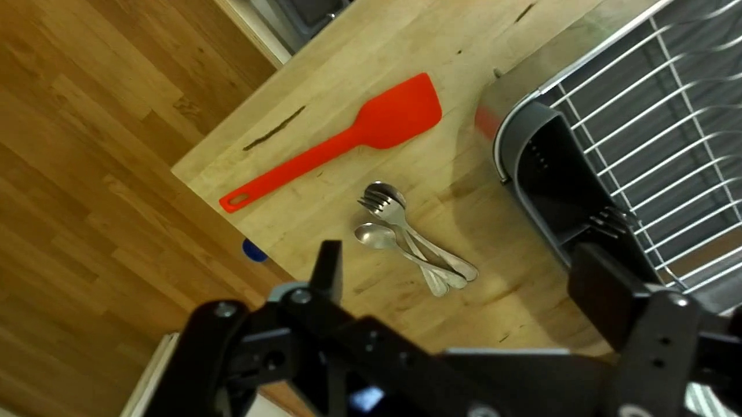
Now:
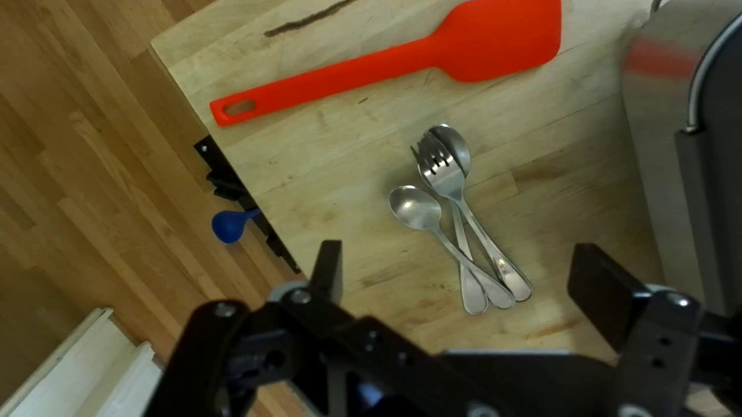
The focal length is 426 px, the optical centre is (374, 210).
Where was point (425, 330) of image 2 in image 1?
[409, 314]
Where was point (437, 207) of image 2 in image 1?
[390, 231]
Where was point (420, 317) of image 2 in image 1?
[403, 305]
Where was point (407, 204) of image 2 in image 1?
[368, 233]
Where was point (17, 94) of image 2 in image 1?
[55, 171]
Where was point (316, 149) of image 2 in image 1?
[297, 211]
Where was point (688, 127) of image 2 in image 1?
[503, 179]
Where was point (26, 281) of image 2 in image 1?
[103, 324]
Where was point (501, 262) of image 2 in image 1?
[448, 257]
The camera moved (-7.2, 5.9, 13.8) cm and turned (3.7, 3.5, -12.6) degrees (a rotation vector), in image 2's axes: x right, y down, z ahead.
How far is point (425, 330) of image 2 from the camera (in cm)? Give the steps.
Same point in image 1: (409, 314)
Lens distortion: small
With the camera's turn undone = (409, 314) rotated by (-3.7, -3.5, 12.6) degrees = (357, 346)
Shift in x = 357 - 425 = -68 px
Pixels from centre = 357 - 374 = -17 px
Depth = (focal length · move right - pixels from centre · move ahead) / shift = (426 · (-7.2) - (-17) · 13.8) / (-68) = (-3067.2 - (-234.6)) / (-68) = -2832.6 / (-68) = 41.7 cm
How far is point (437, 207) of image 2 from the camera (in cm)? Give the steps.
Same point in image 1: (390, 231)
Lens distortion: small
With the camera's turn undone = (390, 231) rotated by (-3.7, -3.5, 12.6) degrees = (356, 259)
Shift in x = 356 - 437 = -81 px
Pixels from centre = 356 - 374 = -18 px
Depth = (focal length · move right - pixels from centre · move ahead) / shift = (426 · (-7.2) - (-18) · 13.8) / (-81) = (-3067.2 - (-248.4)) / (-81) = -2818.8 / (-81) = 34.8 cm
